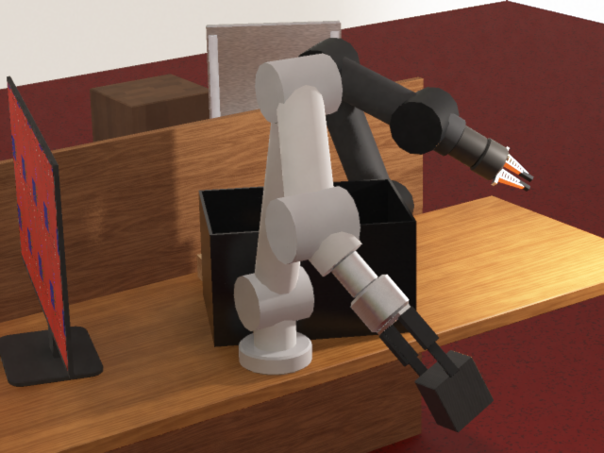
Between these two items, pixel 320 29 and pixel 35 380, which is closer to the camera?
pixel 35 380

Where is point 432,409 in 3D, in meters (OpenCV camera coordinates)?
(0.195, 0.273, 2.409)

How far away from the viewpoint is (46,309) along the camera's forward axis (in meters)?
2.85

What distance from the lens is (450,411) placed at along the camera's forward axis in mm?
2378

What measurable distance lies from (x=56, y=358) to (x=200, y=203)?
42.1 centimetres

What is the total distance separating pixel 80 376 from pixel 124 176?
0.74 meters

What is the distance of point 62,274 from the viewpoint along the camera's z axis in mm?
2585

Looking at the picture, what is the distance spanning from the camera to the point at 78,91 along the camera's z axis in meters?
7.60

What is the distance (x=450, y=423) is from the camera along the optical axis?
238.8 cm

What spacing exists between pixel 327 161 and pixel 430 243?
3.308ft

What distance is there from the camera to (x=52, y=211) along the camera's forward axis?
260.1cm

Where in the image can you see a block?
(454, 393)

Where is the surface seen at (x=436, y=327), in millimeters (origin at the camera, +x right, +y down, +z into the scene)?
(254, 190, 3045)

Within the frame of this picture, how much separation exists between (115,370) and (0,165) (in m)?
0.64

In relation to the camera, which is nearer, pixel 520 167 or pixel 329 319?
pixel 329 319

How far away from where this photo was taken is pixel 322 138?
2531 mm

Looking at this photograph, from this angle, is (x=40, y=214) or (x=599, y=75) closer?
(x=40, y=214)

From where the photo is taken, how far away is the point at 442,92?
10.517 feet
